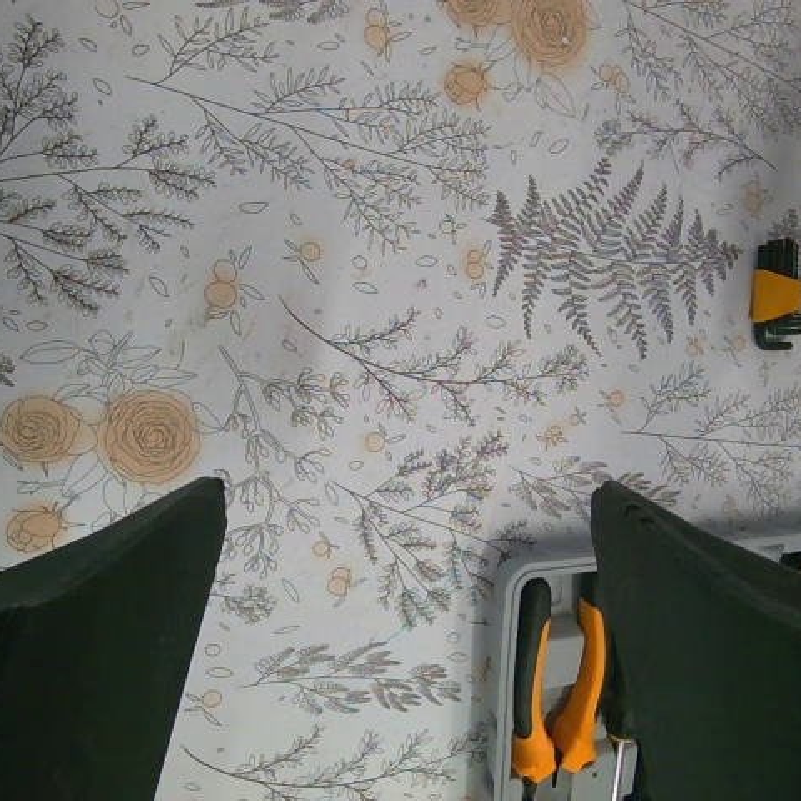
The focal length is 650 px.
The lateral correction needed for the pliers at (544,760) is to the right.
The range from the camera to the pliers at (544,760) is 32.5 cm.
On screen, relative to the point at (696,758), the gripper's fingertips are higher.
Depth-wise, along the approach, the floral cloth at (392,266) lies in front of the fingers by 15.6 cm.
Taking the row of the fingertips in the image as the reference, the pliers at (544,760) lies below it.
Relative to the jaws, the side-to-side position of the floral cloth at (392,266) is 0.8 cm left.
